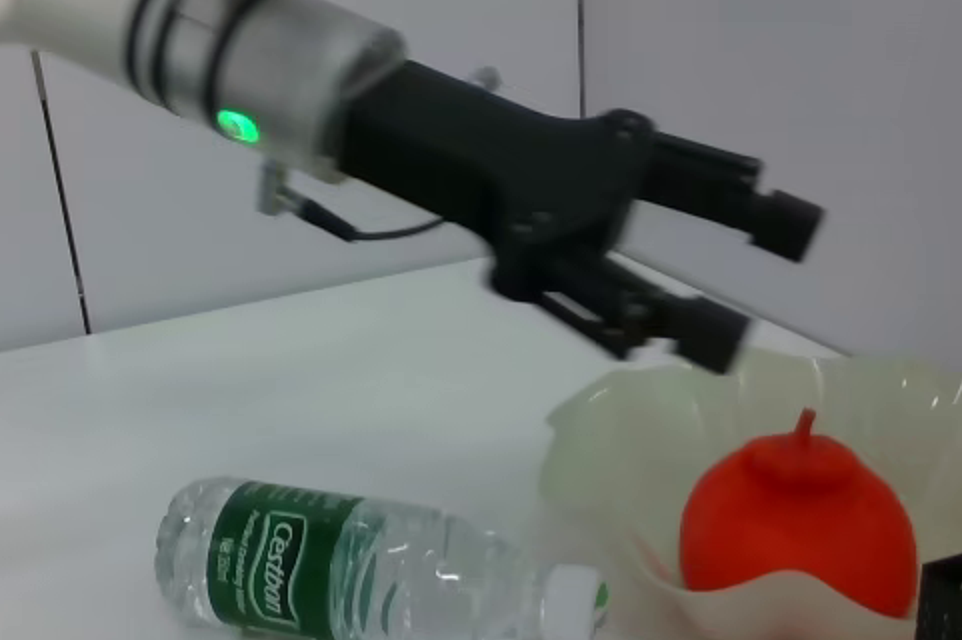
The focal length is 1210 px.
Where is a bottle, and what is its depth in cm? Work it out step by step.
Location: (387, 581)
Endpoints: (158, 535), (601, 623)
Apparent size = √((601 − 158)² + (623 − 535)²) = 452 px
Actual size ≈ 17.9 cm
Distance = focal length × actual size / apparent size = 1210 × 17.9 / 452 = 47.9 cm
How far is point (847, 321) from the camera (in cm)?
71.4
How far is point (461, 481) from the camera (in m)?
0.619
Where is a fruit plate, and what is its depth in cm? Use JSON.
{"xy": [641, 435], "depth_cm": 56.5}
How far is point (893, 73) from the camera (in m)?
0.638
